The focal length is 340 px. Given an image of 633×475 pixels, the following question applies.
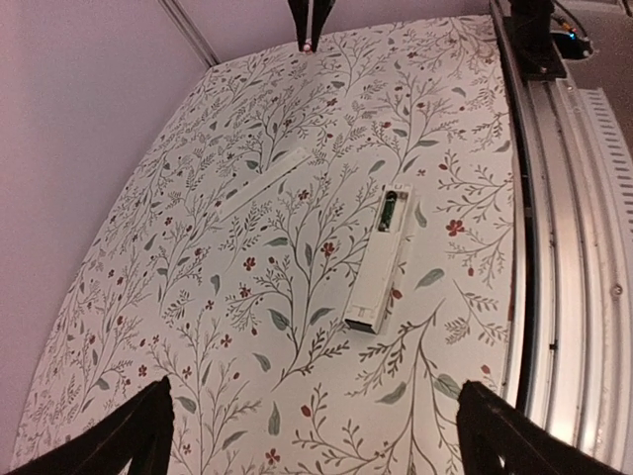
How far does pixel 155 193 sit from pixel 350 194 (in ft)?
1.236

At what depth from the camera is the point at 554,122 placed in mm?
315

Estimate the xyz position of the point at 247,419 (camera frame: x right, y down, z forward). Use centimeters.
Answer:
(-6.3, 17.6, 28.3)

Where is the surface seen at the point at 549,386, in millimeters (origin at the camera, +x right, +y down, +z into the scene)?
(183, 119, 200)

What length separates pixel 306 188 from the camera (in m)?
0.412

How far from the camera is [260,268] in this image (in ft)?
1.225

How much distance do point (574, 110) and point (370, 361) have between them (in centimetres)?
37.4

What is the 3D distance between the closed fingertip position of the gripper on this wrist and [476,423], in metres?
0.049

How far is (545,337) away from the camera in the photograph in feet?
0.718

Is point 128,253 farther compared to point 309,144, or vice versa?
point 128,253

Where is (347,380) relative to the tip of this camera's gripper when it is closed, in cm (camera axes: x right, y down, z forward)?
(2.8, 7.4, 17.7)

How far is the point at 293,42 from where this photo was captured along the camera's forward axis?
29.29 inches

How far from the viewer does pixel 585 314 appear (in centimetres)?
21.2

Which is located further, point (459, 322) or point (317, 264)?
point (317, 264)

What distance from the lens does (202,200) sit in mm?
487

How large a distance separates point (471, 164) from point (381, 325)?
0.646 feet

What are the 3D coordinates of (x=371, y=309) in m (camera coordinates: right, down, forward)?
(0.047, 0.063, 0.273)

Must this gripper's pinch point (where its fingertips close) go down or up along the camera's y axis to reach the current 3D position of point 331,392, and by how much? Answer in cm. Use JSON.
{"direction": "down", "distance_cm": 8.5}

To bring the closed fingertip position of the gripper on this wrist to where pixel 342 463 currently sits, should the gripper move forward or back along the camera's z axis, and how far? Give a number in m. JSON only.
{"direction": "forward", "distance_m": 0.138}

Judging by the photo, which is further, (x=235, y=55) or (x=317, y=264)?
(x=235, y=55)

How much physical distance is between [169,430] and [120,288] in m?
0.456

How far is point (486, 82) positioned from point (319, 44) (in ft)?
1.243

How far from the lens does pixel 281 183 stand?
1.429 ft

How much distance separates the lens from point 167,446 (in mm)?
85

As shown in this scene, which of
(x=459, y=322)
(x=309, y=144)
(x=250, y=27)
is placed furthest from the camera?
(x=250, y=27)

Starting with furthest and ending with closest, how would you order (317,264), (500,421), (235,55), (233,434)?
(235,55) > (317,264) > (233,434) > (500,421)

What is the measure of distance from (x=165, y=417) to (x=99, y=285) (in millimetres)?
519
